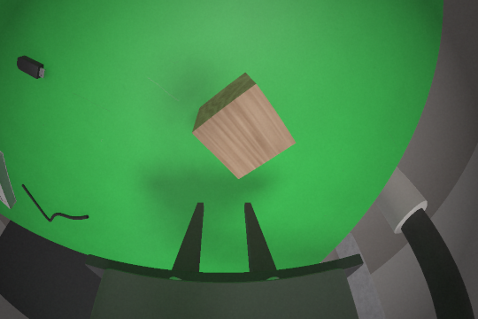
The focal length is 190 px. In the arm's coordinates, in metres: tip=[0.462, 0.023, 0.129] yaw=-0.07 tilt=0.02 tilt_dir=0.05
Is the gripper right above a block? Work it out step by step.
Block: at (242, 127)
Going straight down, the gripper lands at: (222, 153)
Gap right in the image ≈ 0.009 m
Gap up in the image ≈ 0.041 m
Image right, in the arm's axes = (cos(yaw), sin(yaw)) = (cos(-0.07), sin(-0.07)) = (0.998, -0.070)
Image up, in the arm's axes = (-sin(yaw), cos(yaw)) = (0.070, 0.998)
Move = gap right × image right + gap up × image up = 0.009 × (0.998, -0.070) + 0.041 × (0.070, 0.998) = (0.012, 0.040) m
Target = tip + move = (0.462, 0.023) + (0.012, 0.040) = (0.474, 0.063) m
Distance to move = √(0.012² + 0.040²) = 0.042 m
Lined up (within 0.02 m)? 0.042 ≥ 0.02, so no
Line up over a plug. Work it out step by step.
Plug: at (35, 70)
Going straight down, the gripper lands at: (222, 153)
Gap right in the image ≈ -0.157 m
Gap up in the image ≈ 0.091 m
Image right, in the arm's axes = (cos(yaw), sin(yaw)) = (cos(-0.07), sin(-0.07)) = (0.998, -0.070)
Image up, in the arm's axes = (-sin(yaw), cos(yaw)) = (0.070, 0.998)
Move = gap right × image right + gap up × image up = -0.157 × (0.998, -0.070) + 0.091 × (0.070, 0.998) = (-0.150, 0.102) m
Target = tip + move = (0.462, 0.023) + (-0.150, 0.102) = (0.312, 0.125) m
Distance to move = √((-0.150)² + 0.102²) = 0.181 m
Lined up before moving (within 0.02 m)? 0.181 ≥ 0.02, so no
